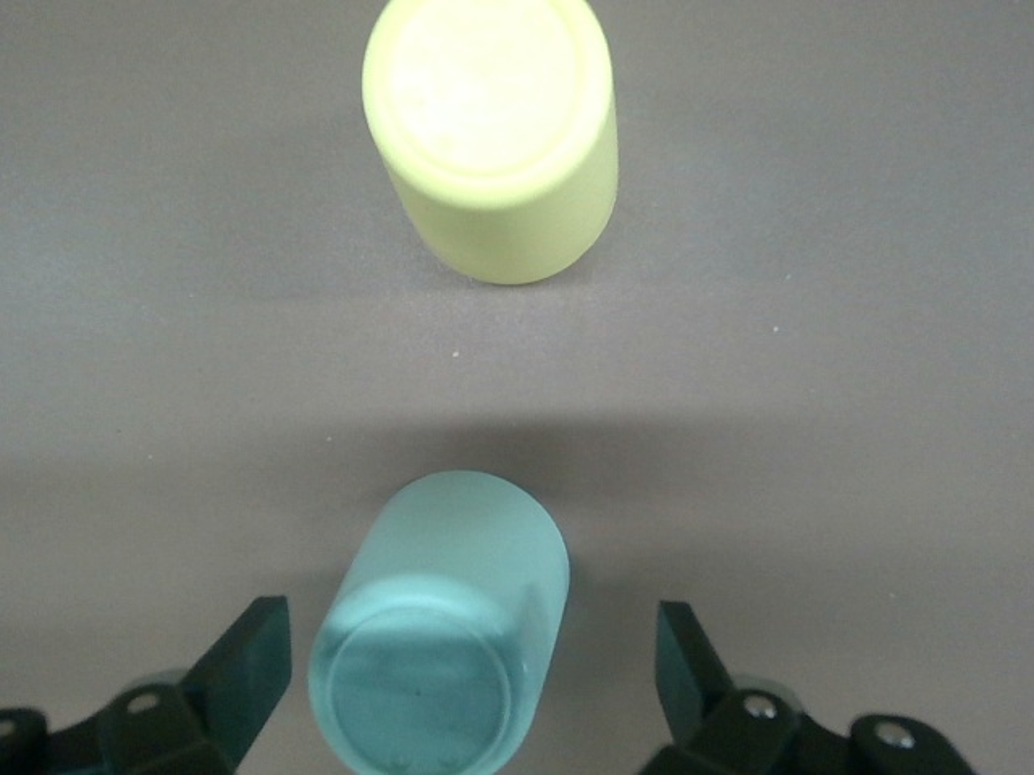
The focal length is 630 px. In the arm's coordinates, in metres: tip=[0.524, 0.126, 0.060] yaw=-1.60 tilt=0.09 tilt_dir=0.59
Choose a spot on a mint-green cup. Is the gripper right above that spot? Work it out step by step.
Mint-green cup: at (435, 648)
Spot straight below the gripper: (479, 617)
Offset right in the picture ≈ -0.007 m
Offset up in the picture ≈ 0.003 m
Picture right, in the arm's axes = (cos(yaw), sin(yaw)) = (cos(-1.60), sin(-1.60)) = (-0.029, -1.000)
Picture up, in the arm's axes = (-sin(yaw), cos(yaw)) = (1.000, -0.029)
Move = offset right × picture right + offset up × picture up = -0.007 × (-0.029, -1.000) + 0.003 × (1.000, -0.029) = (0.003, 0.007) m
Goal = tip + move = (0.524, 0.126) + (0.003, 0.007) = (0.527, 0.133) m
Distance to move = √(0.003² + 0.007²) = 0.008 m
Lined up (within 0.02 m)? 0.008 < 0.02, so yes
